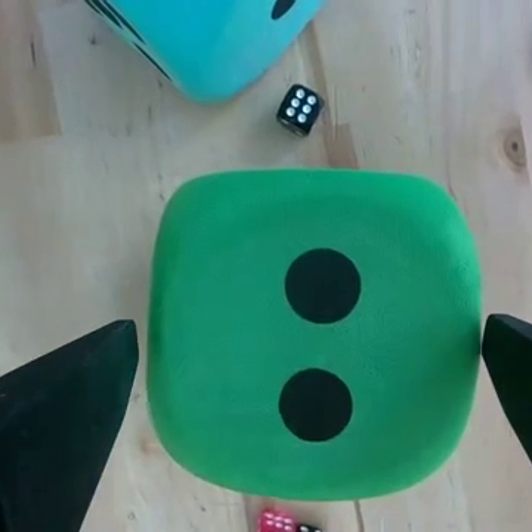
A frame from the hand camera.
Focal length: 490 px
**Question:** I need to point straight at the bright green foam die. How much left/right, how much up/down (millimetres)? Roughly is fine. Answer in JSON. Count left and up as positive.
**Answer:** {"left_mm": 3, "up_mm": 1}

